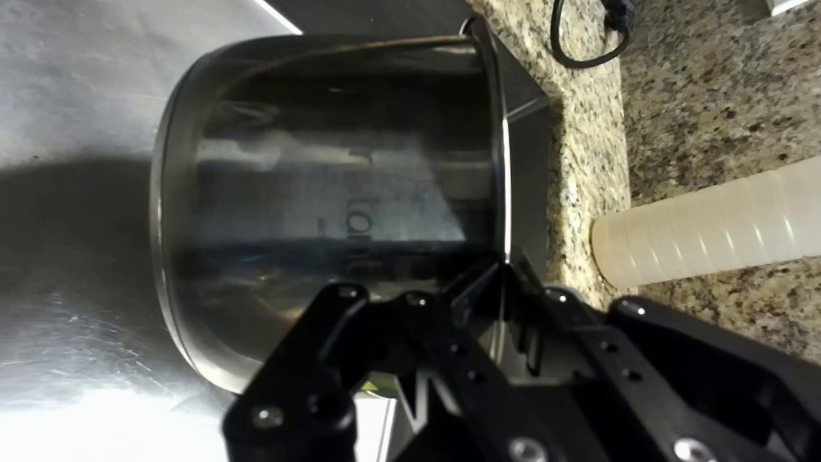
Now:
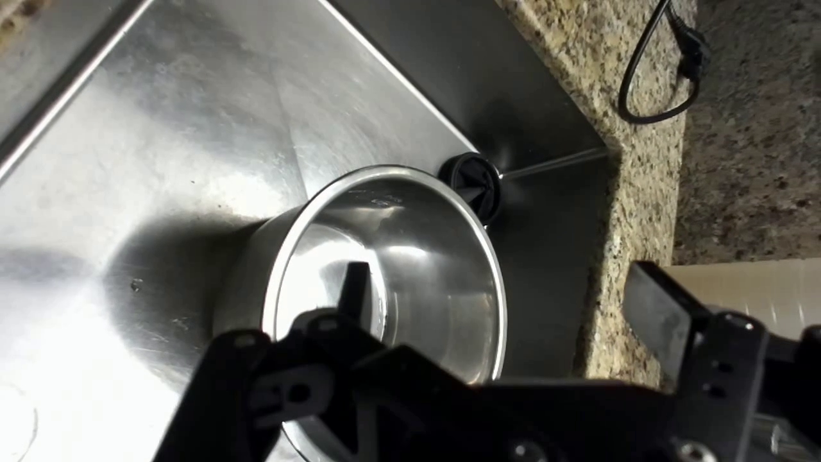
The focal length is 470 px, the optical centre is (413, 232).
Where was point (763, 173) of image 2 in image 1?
[709, 107]
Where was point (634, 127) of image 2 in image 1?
[571, 72]
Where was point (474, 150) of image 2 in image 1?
hidden
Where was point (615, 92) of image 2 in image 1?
[546, 33]
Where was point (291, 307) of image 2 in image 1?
hidden
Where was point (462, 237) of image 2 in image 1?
hidden
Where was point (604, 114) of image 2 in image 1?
[538, 55]
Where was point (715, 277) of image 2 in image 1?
[686, 207]
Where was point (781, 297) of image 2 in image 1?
[762, 212]
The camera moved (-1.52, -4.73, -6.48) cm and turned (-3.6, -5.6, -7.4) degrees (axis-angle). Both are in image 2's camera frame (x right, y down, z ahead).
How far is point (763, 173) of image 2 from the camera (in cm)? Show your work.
Match in image 1: (709, 107)
Lens distortion: small
Corrected for the turn = (709, 107) rotated by (3.6, 5.6, 7.4) degrees = (801, 111)
Disparity in y = 111 − 173 = -62 px
Pixels from centre = 111 − 232 = -121 px
Depth = (focal length × move down − pixels from centre × move ahead) / disparity = (470 × (-4.73) − (-121) × (-6.48)) / (-62) = (-2223.1 − 784.08) / (-62) = -3007.18 / (-62) = 48.5 cm
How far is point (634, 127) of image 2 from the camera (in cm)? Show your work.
Match in image 1: (571, 72)
Lens distortion: small
Corrected for the turn = (571, 72) rotated by (3.6, 5.6, 7.4) degrees = (651, 57)
Disparity in y = 57 − 127 = -70 px
Pixels from centre = 57 − 232 = -175 px
Depth = (focal length × move down − pixels from centre × move ahead) / disparity = (470 × (-4.73) − (-175) × (-6.48)) / (-70) = (-2223.1 − 1134) / (-70) = -3357.1 / (-70) = 48.0 cm
